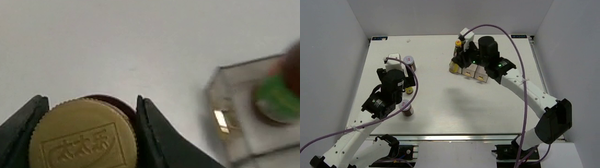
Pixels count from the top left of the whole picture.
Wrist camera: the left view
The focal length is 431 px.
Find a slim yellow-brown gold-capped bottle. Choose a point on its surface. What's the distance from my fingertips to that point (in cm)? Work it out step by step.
Where the fingertips would meet: at (92, 107), depth ~ 14.9 cm
Slim yellow-brown gold-capped bottle: at (83, 158), depth ~ 10.7 cm
Ahead = object depth - fingertip depth = 10.7 - 14.9 = -4.2 cm
Right of the fingertips ~ 0.0 cm
Down from the fingertips ~ 0.8 cm
Distance = sqrt(ahead**2 + right**2 + down**2) = sqrt((-4.2)**2 + 0.0**2 + 0.8**2) = 4.3 cm
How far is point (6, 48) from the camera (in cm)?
44.8
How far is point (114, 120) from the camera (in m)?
0.110
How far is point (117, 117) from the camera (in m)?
0.110
